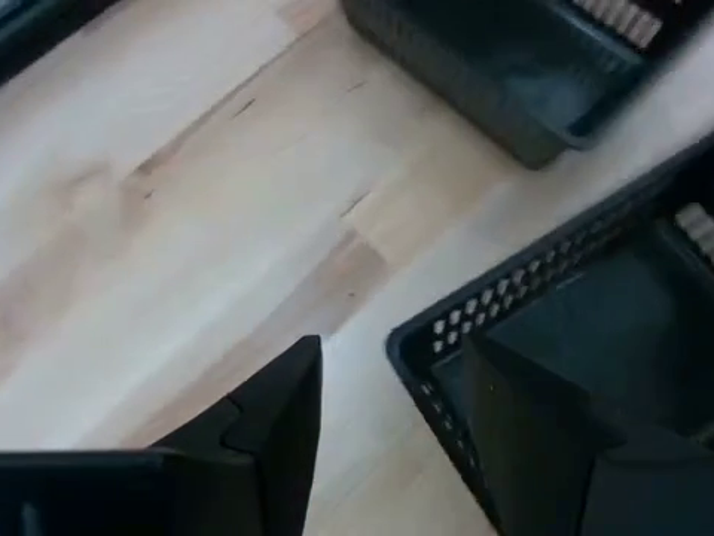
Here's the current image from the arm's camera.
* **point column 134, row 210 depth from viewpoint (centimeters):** 23.6
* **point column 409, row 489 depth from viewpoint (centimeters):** 19.9
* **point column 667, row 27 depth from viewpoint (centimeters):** 23.1
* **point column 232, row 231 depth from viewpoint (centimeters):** 23.2
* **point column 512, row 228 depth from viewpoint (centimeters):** 23.1
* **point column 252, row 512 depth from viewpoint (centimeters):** 5.4
